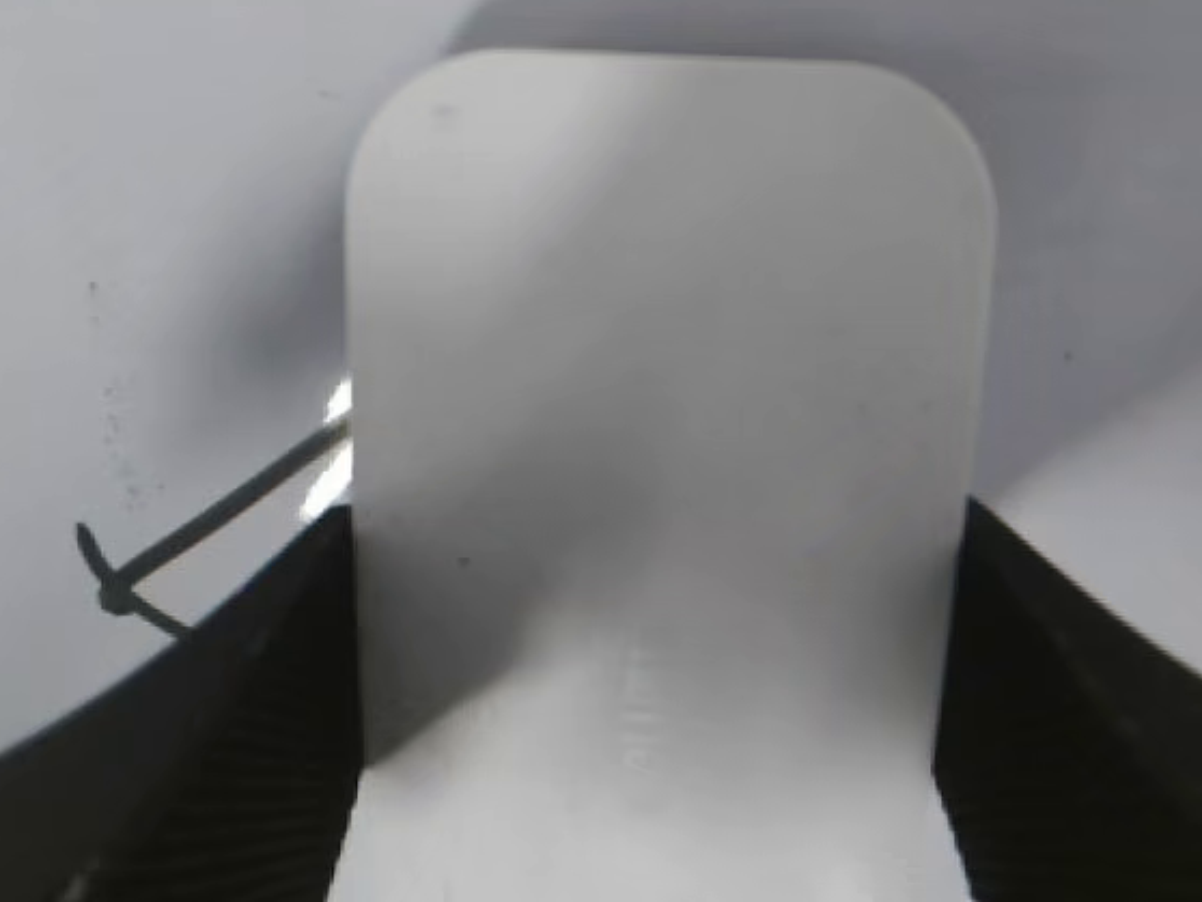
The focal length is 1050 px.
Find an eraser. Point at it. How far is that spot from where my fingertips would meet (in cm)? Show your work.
Where the fingertips would meet: pixel (645, 567), depth ≈ 12.1 cm
Eraser: pixel (662, 472), depth ≈ 11.0 cm
Ahead = object depth − fingertip depth = 11.0 − 12.1 = -1.1 cm
Right of the fingertips ≈ 0.2 cm
Down from the fingertips ≈ -1.2 cm
Distance = √(ahead² + right² + down²) = √((-1.1)² + 0.2² + (-1.2)²) = 1.6 cm
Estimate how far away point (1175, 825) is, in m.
0.07
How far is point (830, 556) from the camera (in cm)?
10.9
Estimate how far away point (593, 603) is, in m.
0.11
